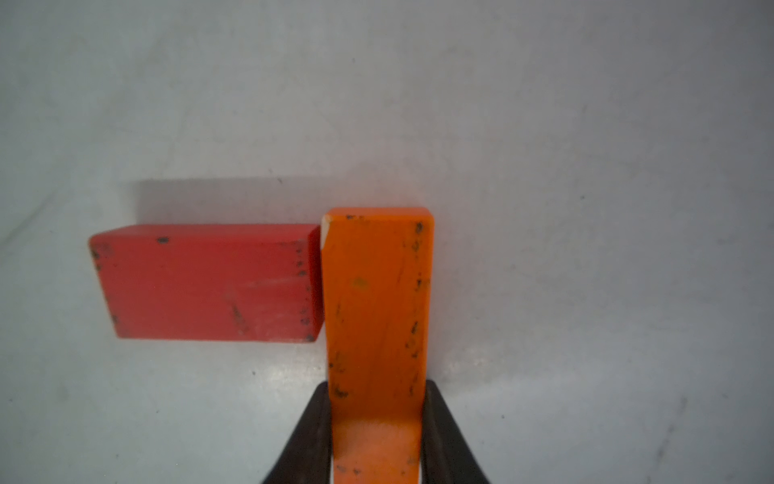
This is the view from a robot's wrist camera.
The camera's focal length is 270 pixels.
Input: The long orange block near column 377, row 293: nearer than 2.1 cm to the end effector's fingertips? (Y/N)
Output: N
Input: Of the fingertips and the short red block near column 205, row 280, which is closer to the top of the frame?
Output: the short red block near column 205, row 280
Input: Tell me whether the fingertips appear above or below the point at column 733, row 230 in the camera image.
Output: below
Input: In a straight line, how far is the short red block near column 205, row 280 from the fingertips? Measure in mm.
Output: 66 mm
